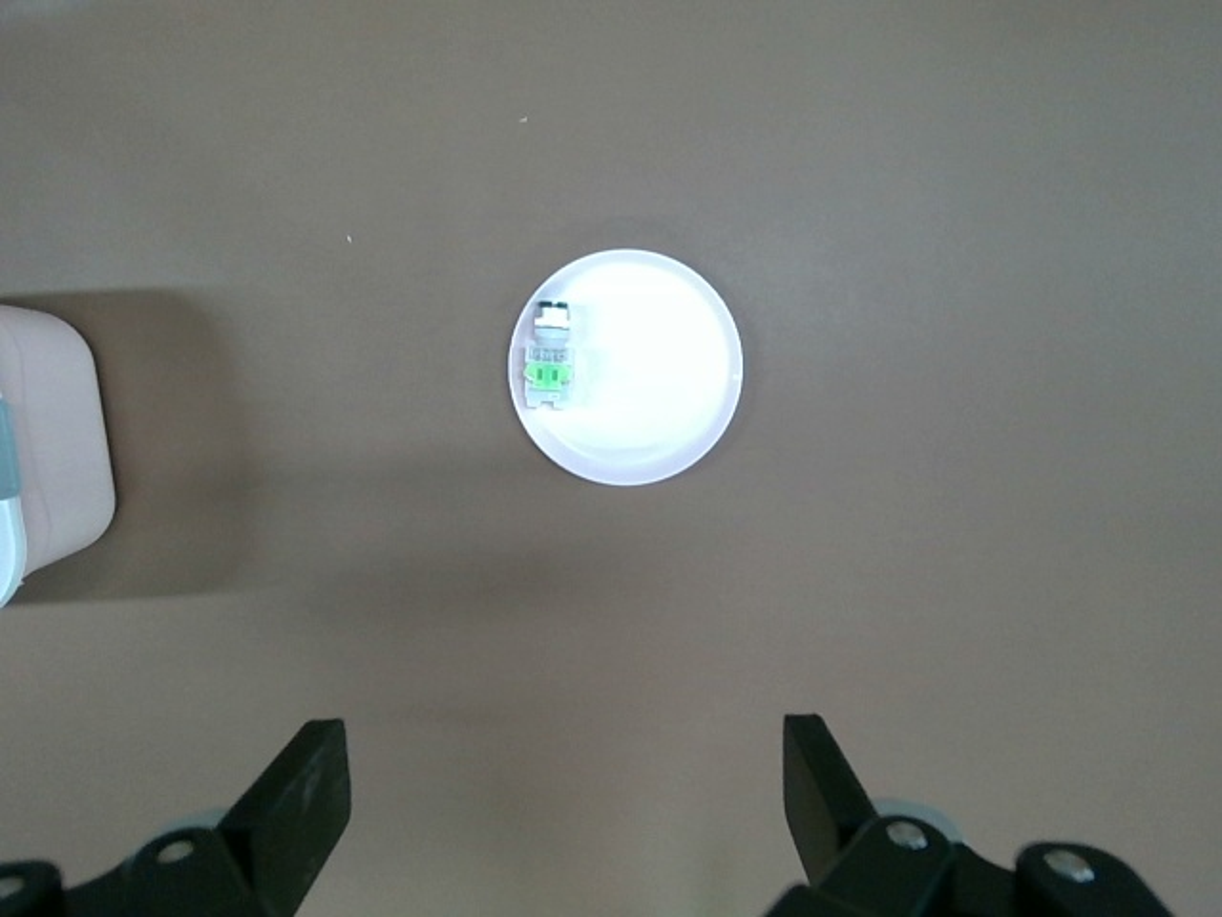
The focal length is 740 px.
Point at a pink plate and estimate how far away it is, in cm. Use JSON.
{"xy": [657, 363], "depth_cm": 59.1}
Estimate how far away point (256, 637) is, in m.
0.63
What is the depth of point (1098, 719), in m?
0.63
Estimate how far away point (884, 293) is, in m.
0.58
